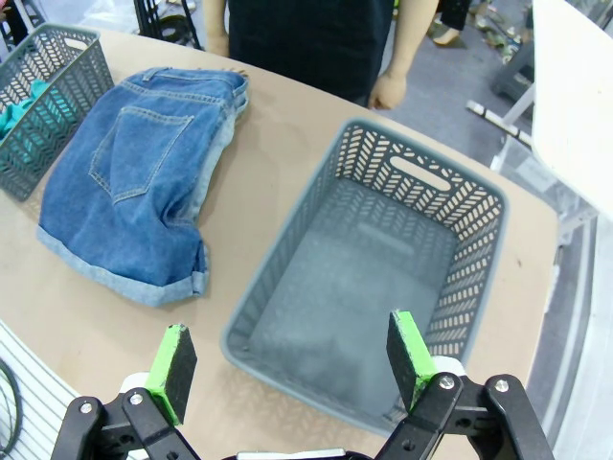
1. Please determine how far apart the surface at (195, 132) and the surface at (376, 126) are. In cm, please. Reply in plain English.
The vector from the surface at (195, 132) to the surface at (376, 126) has a length of 21.4 cm.
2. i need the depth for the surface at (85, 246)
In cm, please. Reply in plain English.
From the lens, the surface at (85, 246) is about 36.5 cm away.
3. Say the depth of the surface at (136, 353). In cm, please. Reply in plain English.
From the viewpoint of this photo, the surface at (136, 353) is 39.5 cm away.
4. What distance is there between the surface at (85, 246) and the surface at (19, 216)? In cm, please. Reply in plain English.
In the real scene, the surface at (85, 246) and the surface at (19, 216) are separated by 23.2 cm, point to point.
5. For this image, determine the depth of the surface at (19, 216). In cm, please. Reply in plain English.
The z-distance from the camera to the surface at (19, 216) is 44.0 cm.
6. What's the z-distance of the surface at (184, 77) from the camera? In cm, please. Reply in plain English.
The depth at the surface at (184, 77) is 43.5 cm.
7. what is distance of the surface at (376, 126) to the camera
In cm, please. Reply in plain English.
The depth of the surface at (376, 126) is 38.9 cm.
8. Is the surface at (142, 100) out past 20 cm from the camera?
yes
